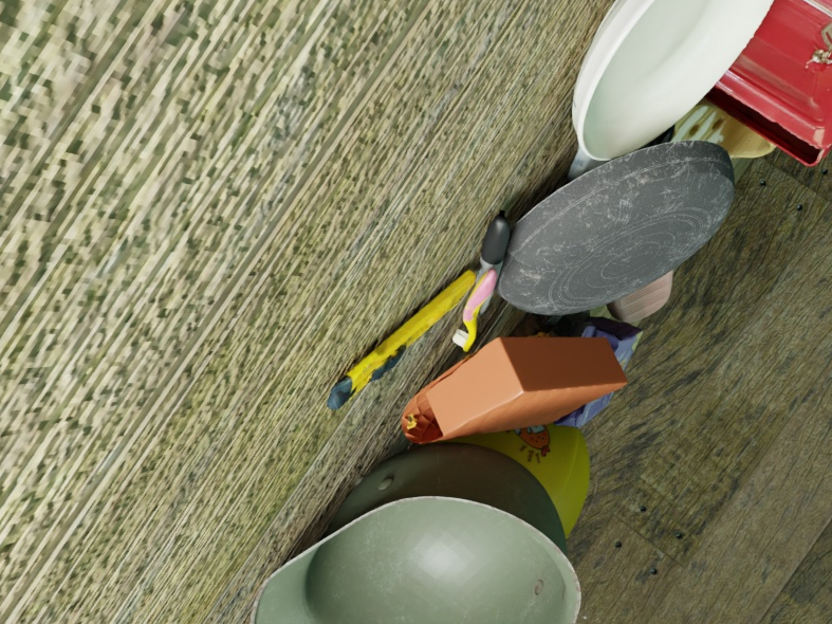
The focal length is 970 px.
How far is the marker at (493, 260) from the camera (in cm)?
67.4
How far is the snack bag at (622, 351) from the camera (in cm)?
95.7
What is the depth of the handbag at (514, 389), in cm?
77.6
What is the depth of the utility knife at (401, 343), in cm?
59.5
